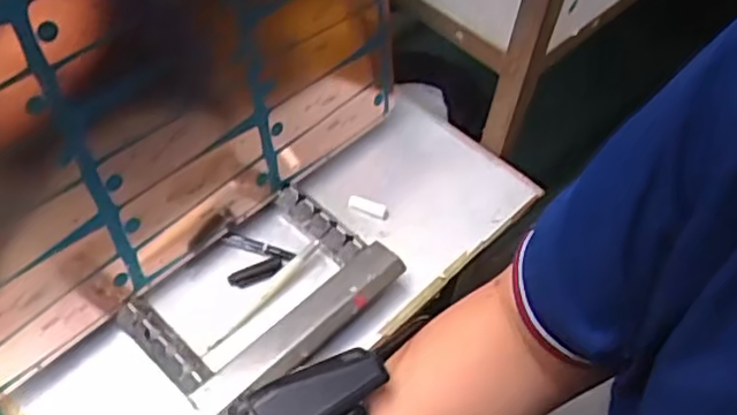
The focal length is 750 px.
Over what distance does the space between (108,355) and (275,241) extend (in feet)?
0.540

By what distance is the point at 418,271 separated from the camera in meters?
0.642

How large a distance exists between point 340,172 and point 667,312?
42.1cm

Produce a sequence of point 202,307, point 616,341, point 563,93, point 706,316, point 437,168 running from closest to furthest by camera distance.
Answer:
point 706,316 < point 616,341 < point 202,307 < point 437,168 < point 563,93

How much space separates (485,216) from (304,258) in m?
0.174

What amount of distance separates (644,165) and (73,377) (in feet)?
1.466

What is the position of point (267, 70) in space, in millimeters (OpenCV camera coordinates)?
(-80, -109, 595)

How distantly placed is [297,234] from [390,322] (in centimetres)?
11.6

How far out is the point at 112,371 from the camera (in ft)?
1.875

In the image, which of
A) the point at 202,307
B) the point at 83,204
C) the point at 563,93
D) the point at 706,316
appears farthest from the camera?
the point at 563,93

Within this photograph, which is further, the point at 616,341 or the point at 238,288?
the point at 238,288

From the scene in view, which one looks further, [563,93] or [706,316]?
[563,93]

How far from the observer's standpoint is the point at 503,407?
1.353ft

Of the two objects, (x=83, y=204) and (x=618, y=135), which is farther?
(x=83, y=204)

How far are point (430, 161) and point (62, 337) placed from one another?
1.168 ft

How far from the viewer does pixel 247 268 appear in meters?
0.632

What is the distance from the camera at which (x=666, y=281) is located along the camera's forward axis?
0.976ft

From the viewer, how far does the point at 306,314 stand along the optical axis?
586mm

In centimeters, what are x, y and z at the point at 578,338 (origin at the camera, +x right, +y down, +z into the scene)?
(10.3, 6.4, 36.5)

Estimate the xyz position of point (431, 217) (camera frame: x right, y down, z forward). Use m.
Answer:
(0.057, 0.009, 0.680)

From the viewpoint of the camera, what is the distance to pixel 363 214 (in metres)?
0.674

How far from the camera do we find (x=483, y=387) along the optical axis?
40.9 cm

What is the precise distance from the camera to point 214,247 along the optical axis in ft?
2.090
